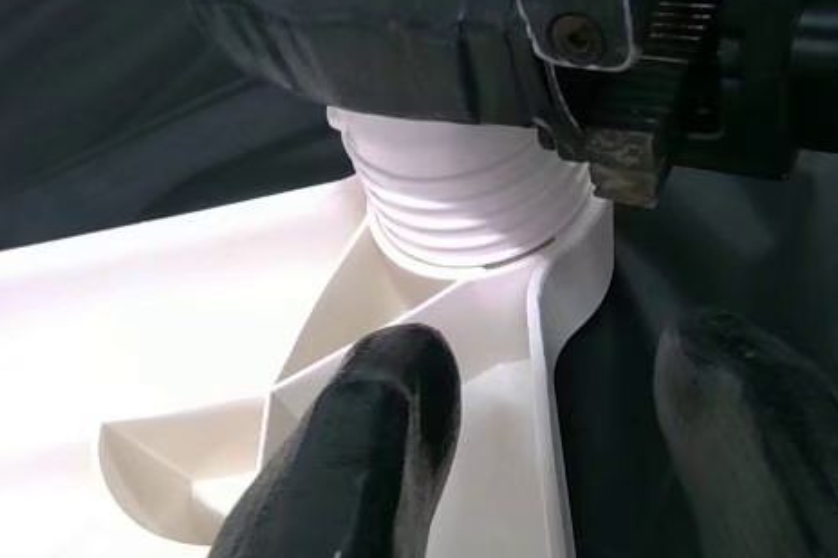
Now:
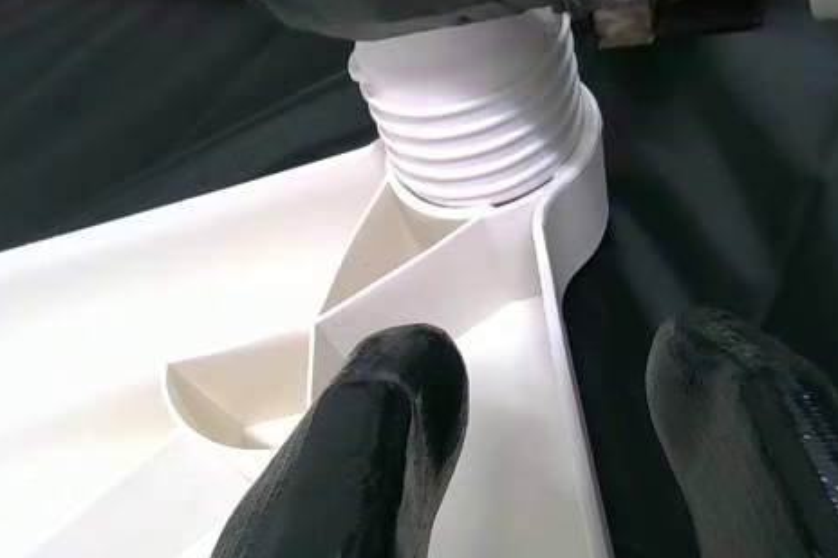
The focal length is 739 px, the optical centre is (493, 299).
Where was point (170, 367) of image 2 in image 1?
[105, 427]
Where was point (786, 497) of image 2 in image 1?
on the gripper
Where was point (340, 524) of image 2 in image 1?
on the gripper
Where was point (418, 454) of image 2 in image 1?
on the gripper
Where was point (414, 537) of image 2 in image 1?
on the gripper
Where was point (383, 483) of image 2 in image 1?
on the gripper
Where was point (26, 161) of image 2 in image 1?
out of view
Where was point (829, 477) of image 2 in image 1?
on the gripper
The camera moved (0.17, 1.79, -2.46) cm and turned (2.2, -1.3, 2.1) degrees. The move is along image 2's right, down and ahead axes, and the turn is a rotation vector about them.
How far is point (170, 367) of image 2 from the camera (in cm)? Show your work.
Same point in image 1: (105, 427)
Lens distortion: small
Without the rotation = (105, 427) rotated by (-2.2, 1.3, -2.1) degrees = (129, 469)
Shift in y = 469 - 367 = 102 px
Pixels from centre = 469 - 299 = 170 px
Depth = (focal length * move down - pixels from centre * move ahead) / shift = (739 * 1.79 - 170 * (-2.46)) / 102 = (1322.81 - (-418.2)) / 102 = 1741.01 / 102 = 17.1 cm
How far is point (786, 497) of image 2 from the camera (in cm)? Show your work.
Same point in image 1: it moves with the camera, so can't triangulate
Depth by eye: about 6.3 cm
